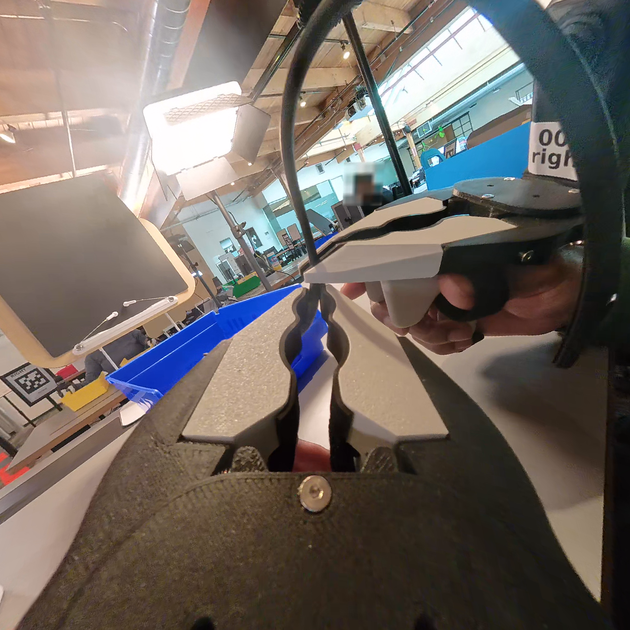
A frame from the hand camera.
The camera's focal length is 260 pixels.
(1) What distance separates the point at x=301, y=60 from the point at x=6, y=305? Answer in millimetres. A rough figure will do.
Solution: 720
(2) Give me the depth of the point at x=351, y=373. Answer in millimetres. A rough figure will do.
Solution: 81
(3) quick check: the point at x=6, y=305 or the point at x=301, y=60 closer to cam?
Solution: point at x=301, y=60
(4) Depth-wise, the point at x=5, y=62 or the point at x=165, y=327: which comes first?
Solution: point at x=165, y=327
(5) Of the point at x=608, y=346 and the point at x=234, y=376, which sits deeper in the scene?
Solution: point at x=608, y=346
(6) Estimate, in the real 3D scene, the distance from the point at x=351, y=373 to the point at x=608, y=346. Answer in millimetres. A rough figure will do.
Solution: 217
